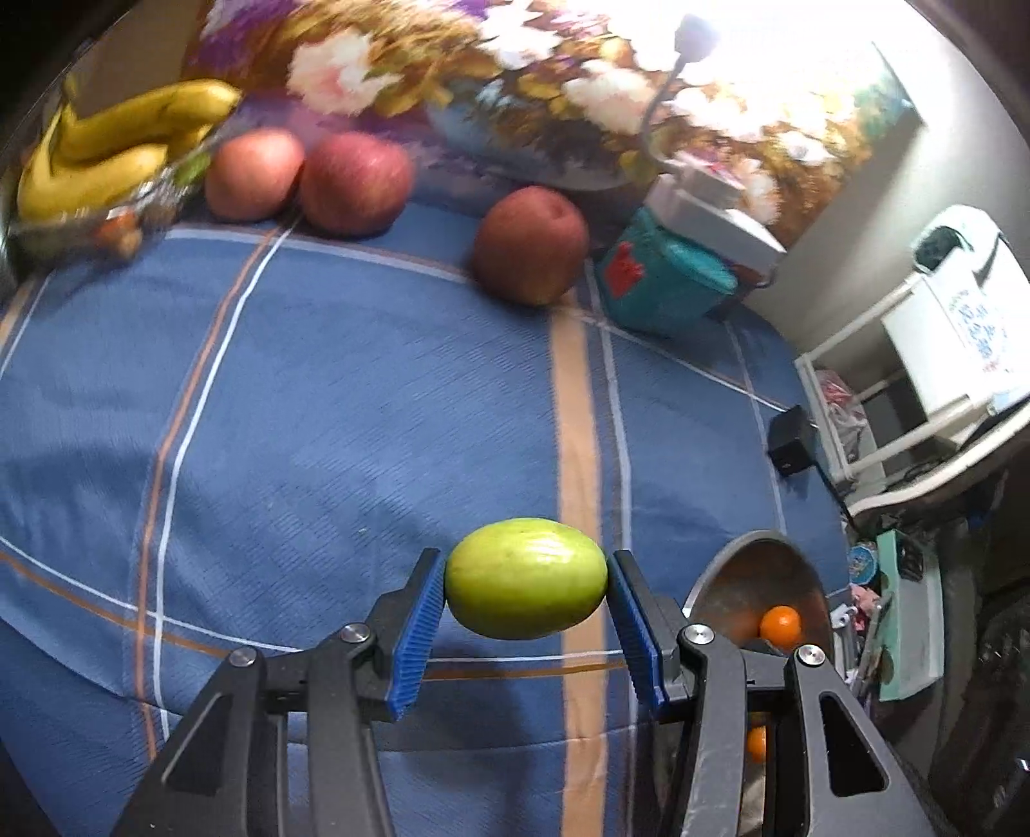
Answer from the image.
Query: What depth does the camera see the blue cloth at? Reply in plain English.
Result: From the lens, the blue cloth is about 15.0cm away.
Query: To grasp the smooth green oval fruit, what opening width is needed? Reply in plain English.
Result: To grasp the smooth green oval fruit, the gripper must open about 4.8cm.
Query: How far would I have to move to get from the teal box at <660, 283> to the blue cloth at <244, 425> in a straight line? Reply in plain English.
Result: The distance from the teal box at <660, 283> to the blue cloth at <244, 425> is 27.9cm.
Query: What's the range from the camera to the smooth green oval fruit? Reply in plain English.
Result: Seen from the camera, the smooth green oval fruit lies at a depth of 10.5cm.
